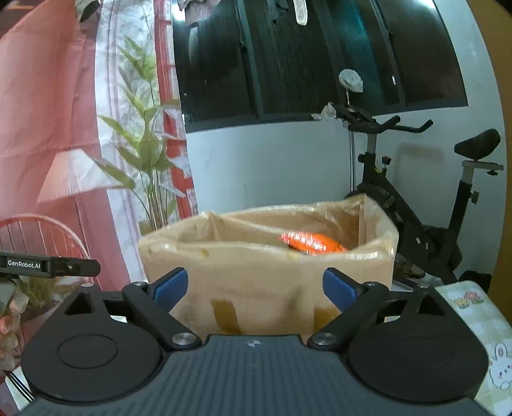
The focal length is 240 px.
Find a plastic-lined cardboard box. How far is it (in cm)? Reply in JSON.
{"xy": [268, 282], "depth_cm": 21.4}
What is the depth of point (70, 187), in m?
0.488
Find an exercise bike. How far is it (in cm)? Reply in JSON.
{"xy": [401, 207], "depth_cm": 105.3}
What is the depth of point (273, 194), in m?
1.394
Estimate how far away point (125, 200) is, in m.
0.655
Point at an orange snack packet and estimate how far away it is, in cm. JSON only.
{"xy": [312, 242], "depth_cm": 31.7}
